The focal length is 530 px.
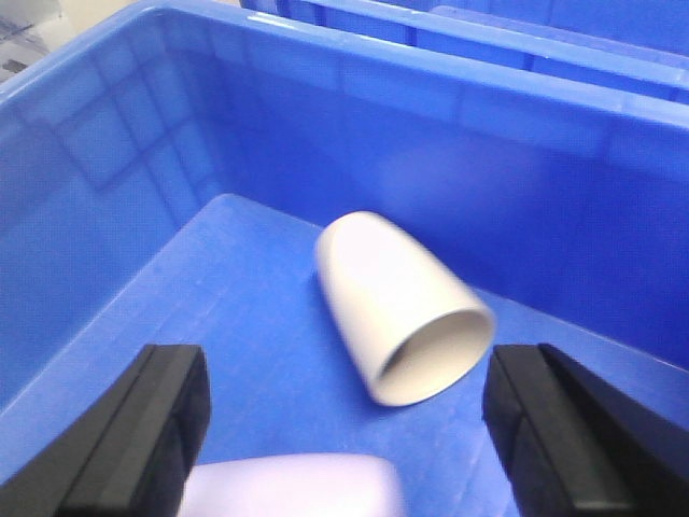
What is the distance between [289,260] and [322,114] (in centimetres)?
11.8

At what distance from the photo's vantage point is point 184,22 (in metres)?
0.32

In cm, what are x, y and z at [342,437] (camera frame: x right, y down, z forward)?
(-0.1, 11.2, 30.0)

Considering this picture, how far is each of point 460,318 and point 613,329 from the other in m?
0.09

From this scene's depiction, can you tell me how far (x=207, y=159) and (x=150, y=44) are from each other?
0.305 ft

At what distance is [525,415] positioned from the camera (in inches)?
3.65

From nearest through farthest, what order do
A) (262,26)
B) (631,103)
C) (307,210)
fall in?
(631,103) → (262,26) → (307,210)

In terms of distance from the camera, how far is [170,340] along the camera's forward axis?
347 mm

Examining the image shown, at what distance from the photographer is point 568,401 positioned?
0.09 m

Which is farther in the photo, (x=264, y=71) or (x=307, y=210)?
(x=307, y=210)

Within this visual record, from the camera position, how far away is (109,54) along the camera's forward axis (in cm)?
30.0

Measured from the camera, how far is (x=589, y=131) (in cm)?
23.5

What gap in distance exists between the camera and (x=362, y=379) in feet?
1.05

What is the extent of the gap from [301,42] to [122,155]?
0.440ft

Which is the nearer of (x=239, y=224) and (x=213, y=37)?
(x=213, y=37)

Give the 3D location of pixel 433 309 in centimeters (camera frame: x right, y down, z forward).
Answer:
(4.4, 3.6, 26.6)

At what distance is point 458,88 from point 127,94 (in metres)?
0.20

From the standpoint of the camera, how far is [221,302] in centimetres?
36.6

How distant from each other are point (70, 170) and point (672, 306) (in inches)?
13.18

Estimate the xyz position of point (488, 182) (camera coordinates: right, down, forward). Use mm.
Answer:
(76, -30, 283)

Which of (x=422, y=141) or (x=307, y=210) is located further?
(x=307, y=210)

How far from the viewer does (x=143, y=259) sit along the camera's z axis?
37.7cm

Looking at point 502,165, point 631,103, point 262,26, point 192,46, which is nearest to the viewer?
point 631,103
